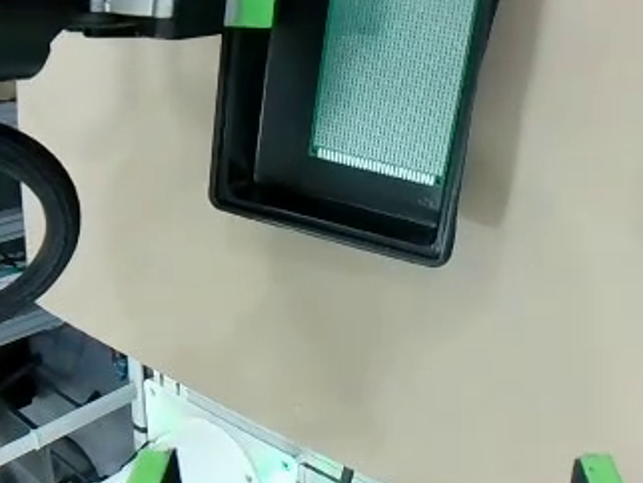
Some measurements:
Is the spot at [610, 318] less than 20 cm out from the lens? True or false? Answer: false
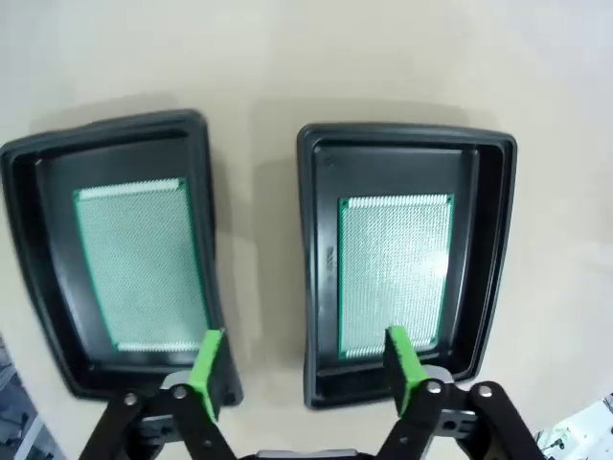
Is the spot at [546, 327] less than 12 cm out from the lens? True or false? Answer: false
